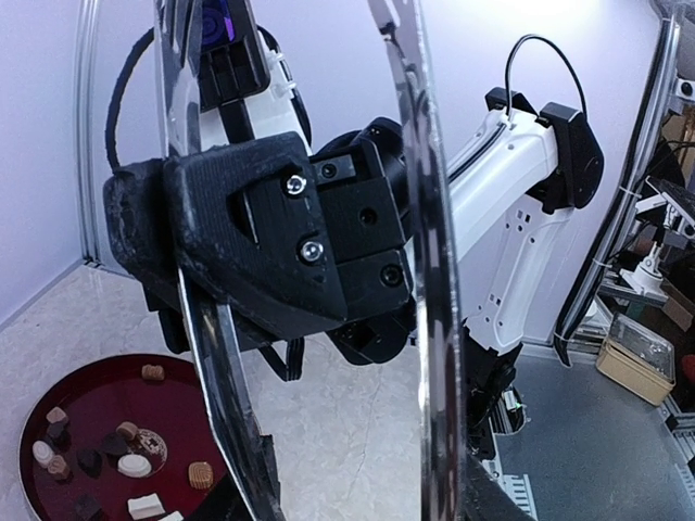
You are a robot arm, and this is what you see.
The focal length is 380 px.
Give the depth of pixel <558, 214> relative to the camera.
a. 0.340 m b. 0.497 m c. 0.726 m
a
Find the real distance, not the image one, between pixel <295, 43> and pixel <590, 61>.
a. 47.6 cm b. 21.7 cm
a
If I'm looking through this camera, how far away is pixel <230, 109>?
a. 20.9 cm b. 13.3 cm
b
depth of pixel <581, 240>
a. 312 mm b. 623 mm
b
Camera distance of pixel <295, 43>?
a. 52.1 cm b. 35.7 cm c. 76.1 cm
a
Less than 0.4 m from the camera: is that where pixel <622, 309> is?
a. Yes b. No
b
